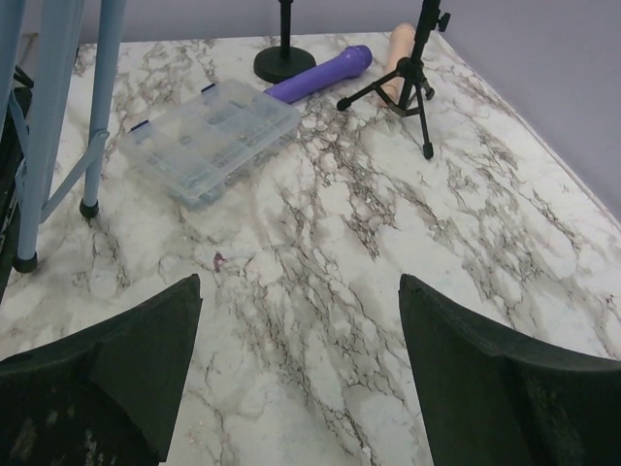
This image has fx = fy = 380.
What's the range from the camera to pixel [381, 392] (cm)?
roughly 33.5 centimetres
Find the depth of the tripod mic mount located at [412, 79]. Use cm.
roughly 53.0 centimetres
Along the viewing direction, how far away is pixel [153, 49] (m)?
roughly 0.682 metres
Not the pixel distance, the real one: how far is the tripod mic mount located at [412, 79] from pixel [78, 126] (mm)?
roughly 478 millimetres
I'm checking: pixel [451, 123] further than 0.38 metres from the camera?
yes
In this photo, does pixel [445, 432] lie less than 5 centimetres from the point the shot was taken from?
no
